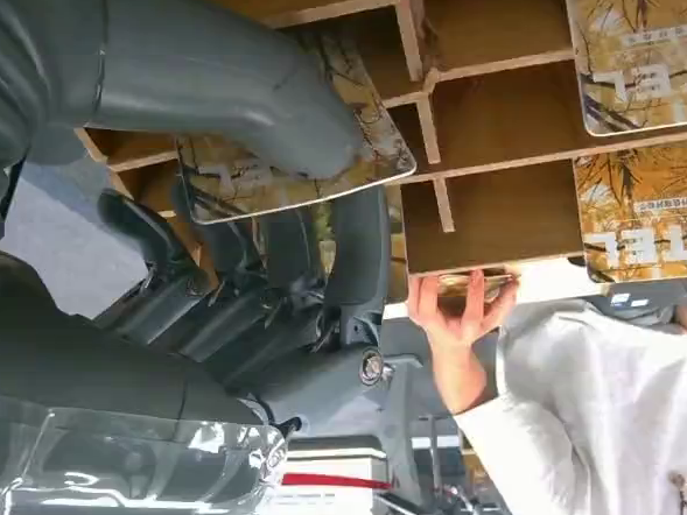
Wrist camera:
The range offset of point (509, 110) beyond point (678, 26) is 4 cm.
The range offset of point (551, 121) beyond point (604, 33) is 3 cm.
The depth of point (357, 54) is 14 cm.
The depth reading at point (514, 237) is 18 cm.
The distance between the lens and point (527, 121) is 16 cm.
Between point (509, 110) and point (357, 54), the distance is 5 cm.
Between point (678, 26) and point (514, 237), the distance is 8 cm.
